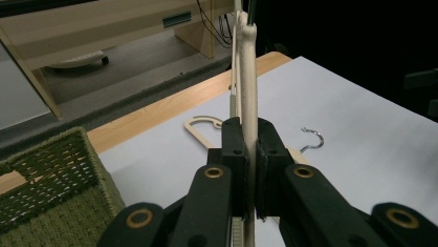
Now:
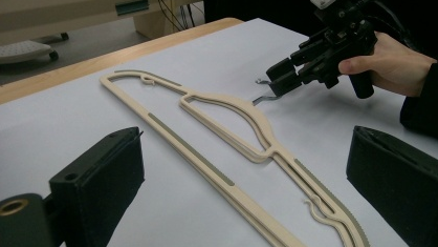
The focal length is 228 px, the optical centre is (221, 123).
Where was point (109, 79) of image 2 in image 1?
[190, 123]
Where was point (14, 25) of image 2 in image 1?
[82, 41]
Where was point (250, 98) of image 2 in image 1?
[298, 147]
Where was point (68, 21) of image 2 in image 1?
[123, 35]
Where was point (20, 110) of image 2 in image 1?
[134, 149]
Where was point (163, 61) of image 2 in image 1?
[227, 105]
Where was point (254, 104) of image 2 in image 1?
[301, 152]
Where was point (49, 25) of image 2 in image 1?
[108, 39]
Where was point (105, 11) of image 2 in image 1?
[154, 24]
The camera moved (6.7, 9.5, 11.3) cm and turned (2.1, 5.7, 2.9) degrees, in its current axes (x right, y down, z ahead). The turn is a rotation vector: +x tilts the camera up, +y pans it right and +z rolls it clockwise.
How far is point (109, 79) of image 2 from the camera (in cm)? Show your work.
In image 1: (190, 123)
Lens distortion: small
Without the rotation = (190, 123) rotated by (-2.1, -5.7, -2.9) degrees = (167, 134)
Disparity in x = 167 - 109 = 58 px
Pixels from centre = 167 - 221 = -54 px
Depth = (focal length × move right - pixels from centre × move ahead) / disparity = (228 × 6.7 - (-54) × 11.3) / 58 = (1527.6 - (-610.2)) / 58 = 2137.8 / 58 = 36.9 cm
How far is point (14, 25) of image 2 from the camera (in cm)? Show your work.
In image 1: (82, 41)
Lens distortion: small
Without the rotation = (82, 41) rotated by (-2.1, -5.7, -2.9) degrees = (47, 53)
Disparity in x = 47 - 14 = 33 px
Pixels from centre = 47 - 221 = -174 px
Depth = (focal length × move right - pixels from centre × move ahead) / disparity = (228 × 6.7 - (-174) × 11.3) / 33 = (1527.6 - (-1966.2)) / 33 = 3493.8 / 33 = 105.9 cm
